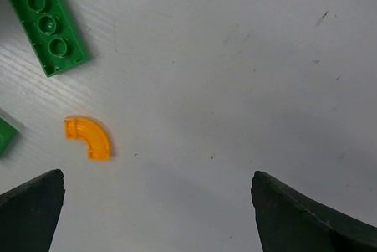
How much more must the gripper move forward for its fingers to be level with the long green brick located at column 47, row 22? (in cm) Answer in JSON.
Answer: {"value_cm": 12.2}
Horizontal alignment with the long green brick located at column 47, row 22 requires moving which way, left or right? Answer in JSON.
Answer: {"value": "left"}
